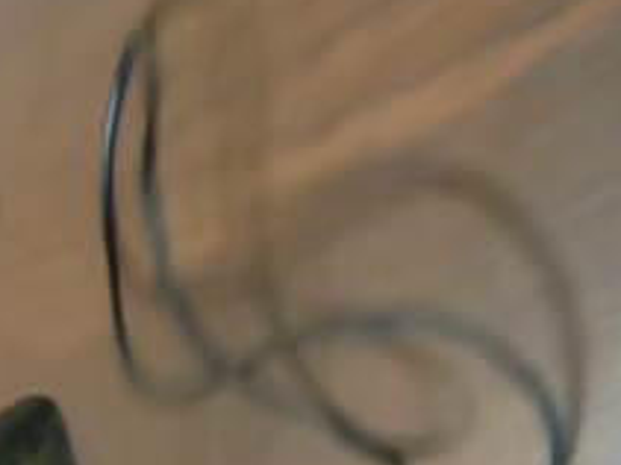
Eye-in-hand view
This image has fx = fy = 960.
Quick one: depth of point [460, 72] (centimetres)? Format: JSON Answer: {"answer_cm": 31.2}
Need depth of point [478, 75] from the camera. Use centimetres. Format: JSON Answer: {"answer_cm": 30.9}
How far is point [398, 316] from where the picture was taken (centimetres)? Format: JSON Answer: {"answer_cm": 34.8}
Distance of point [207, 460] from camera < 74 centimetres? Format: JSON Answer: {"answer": true}
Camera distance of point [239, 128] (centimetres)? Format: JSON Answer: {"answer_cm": 37.5}
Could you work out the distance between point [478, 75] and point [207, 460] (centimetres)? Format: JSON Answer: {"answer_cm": 20.8}
